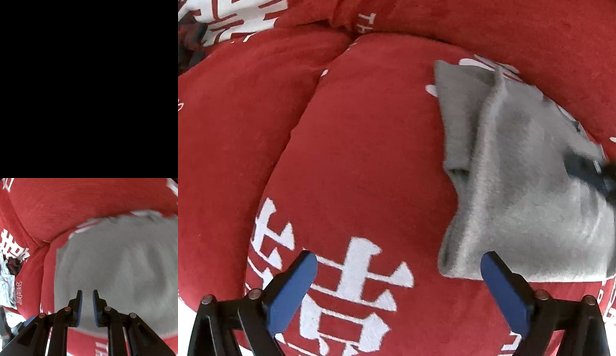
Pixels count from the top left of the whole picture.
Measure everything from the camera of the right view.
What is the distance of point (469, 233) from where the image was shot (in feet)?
0.47

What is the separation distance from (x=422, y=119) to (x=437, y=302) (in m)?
0.17

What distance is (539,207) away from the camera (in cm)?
16.2

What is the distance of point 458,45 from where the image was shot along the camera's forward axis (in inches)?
9.79

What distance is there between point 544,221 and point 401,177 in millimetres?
154

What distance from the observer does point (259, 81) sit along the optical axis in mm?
189

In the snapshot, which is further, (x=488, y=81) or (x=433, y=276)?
(x=488, y=81)

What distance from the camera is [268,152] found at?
0.18m

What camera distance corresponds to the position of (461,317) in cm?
14.0

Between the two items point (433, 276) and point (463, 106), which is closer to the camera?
point (433, 276)

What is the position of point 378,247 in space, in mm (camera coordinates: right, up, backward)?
(-16, -56, -152)

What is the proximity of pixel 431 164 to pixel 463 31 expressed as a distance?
0.21 metres

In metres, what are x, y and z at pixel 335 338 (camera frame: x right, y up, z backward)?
(-0.056, -0.141, -0.127)

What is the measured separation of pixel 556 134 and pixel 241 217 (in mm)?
417

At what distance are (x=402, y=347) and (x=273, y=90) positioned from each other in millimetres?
317

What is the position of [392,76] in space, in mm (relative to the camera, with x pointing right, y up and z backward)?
(-6, 123, -217)

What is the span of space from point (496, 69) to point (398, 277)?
290mm

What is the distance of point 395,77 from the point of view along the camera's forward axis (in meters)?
0.22

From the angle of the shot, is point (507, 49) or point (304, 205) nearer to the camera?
point (304, 205)

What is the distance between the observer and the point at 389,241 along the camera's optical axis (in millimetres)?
155

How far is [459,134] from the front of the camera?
6.86 inches
